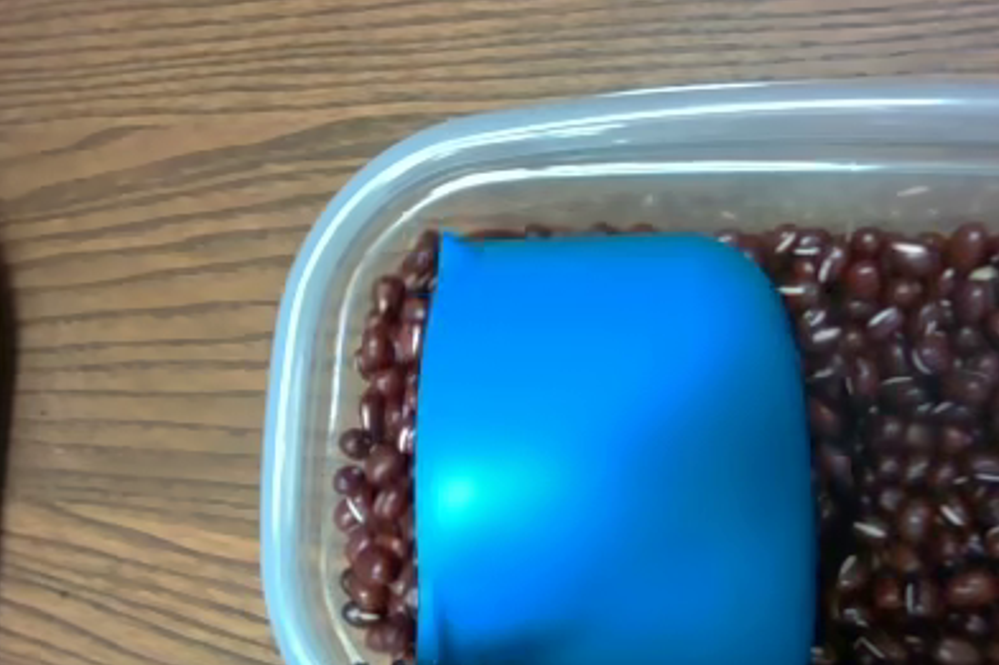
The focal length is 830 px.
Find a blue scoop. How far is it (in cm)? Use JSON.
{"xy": [615, 536], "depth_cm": 9.8}
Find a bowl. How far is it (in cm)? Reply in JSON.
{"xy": [826, 131], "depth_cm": 12.2}
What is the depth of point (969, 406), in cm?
13.7
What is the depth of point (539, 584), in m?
0.098
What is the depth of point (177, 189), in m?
0.245
